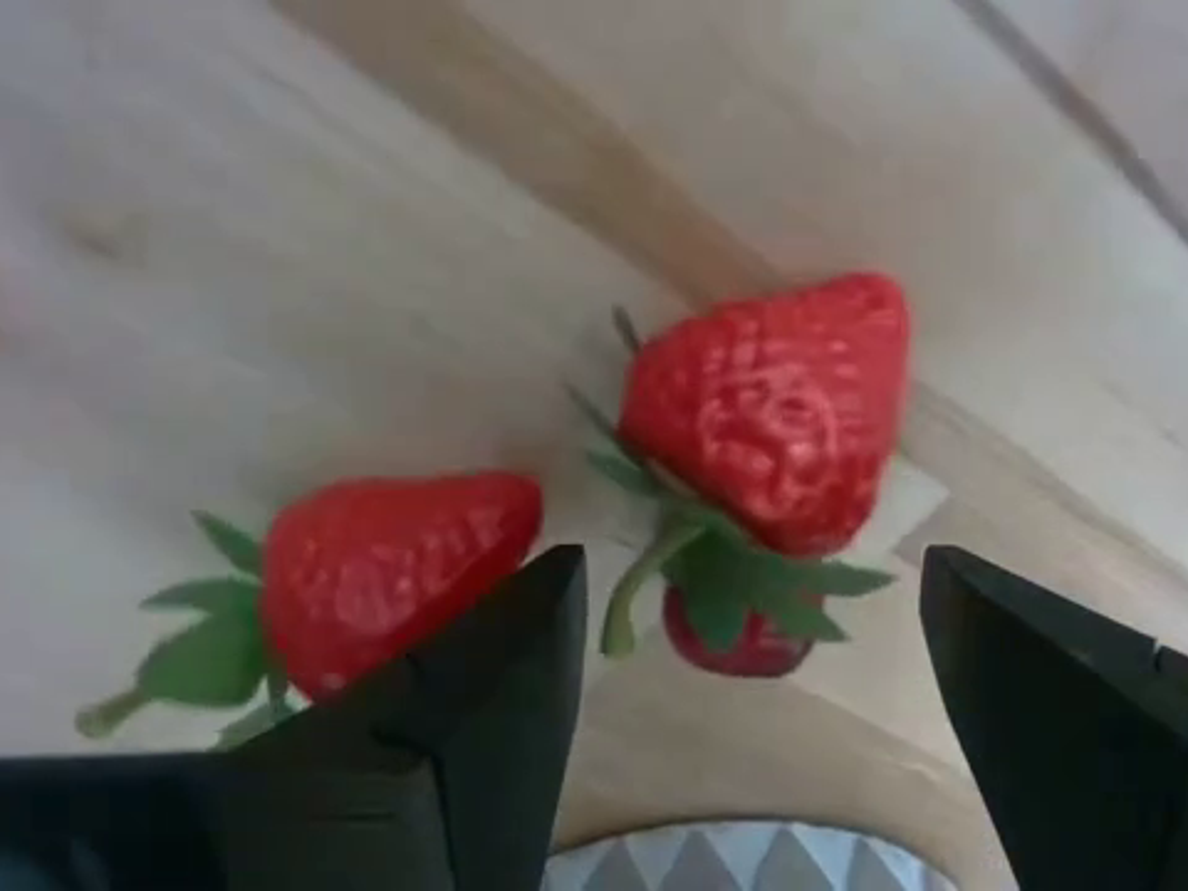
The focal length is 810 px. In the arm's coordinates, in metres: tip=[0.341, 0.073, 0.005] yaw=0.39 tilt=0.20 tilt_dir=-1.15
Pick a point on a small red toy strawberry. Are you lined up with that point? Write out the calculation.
Small red toy strawberry: pixel (768, 407)
Where the gripper would land: (779, 581)
Gap right in the image ~ -0.003 m
Gap up in the image ~ 0.034 m
Image right, in the arm's axes = (cos(yaw), sin(yaw)) = (cos(0.39), sin(0.39)) = (0.925, 0.380)
Image up, in the arm's axes = (-sin(yaw), cos(yaw)) = (-0.380, 0.925)
Move = gap right * image right + gap up * image up = -0.003 * (0.925, 0.380) + 0.034 * (-0.380, 0.925) = (-0.016, 0.030) m
Target = tip + move = (0.341, 0.073) + (-0.016, 0.030) = (0.325, 0.103) m
Distance to move = sqrt((-0.016)**2 + 0.030**2) = 0.034 m
Lined up (within 0.02 m)? 0.034 >= 0.02, so no
